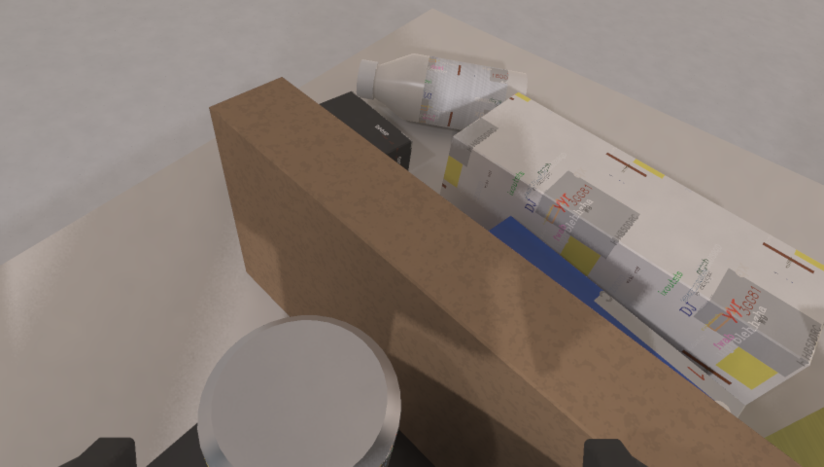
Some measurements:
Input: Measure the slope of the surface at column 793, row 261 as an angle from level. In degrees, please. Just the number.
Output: 0
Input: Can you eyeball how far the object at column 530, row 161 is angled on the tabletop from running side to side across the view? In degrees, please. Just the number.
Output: 41
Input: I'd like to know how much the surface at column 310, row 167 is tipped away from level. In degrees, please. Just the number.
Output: 0
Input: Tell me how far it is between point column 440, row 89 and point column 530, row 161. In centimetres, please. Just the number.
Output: 11.6
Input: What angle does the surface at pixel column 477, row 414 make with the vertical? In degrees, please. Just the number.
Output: 0
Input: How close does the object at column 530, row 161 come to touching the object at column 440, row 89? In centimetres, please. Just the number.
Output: 1.8
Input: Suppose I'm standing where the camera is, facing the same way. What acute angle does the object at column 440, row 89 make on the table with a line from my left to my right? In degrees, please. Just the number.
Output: 7
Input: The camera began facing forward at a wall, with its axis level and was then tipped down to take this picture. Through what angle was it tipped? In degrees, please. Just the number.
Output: 50
